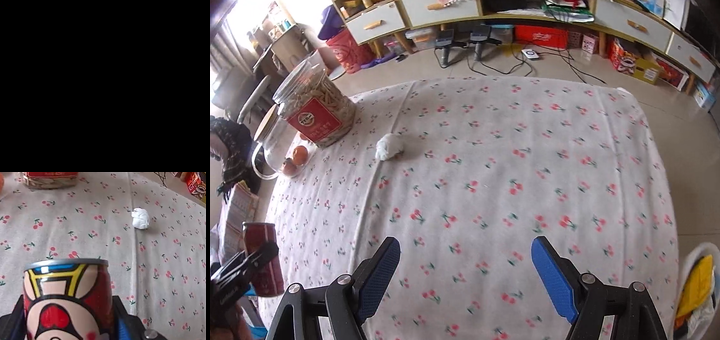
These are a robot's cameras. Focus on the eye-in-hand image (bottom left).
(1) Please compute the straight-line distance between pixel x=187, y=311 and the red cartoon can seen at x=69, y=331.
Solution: 24.4 cm
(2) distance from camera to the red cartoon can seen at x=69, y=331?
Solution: 7.8 cm
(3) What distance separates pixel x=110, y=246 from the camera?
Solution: 25.1 cm
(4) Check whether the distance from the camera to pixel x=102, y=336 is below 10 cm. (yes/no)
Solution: Yes
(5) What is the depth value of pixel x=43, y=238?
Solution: 21.9 cm
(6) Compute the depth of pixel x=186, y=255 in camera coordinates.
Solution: 31.4 cm
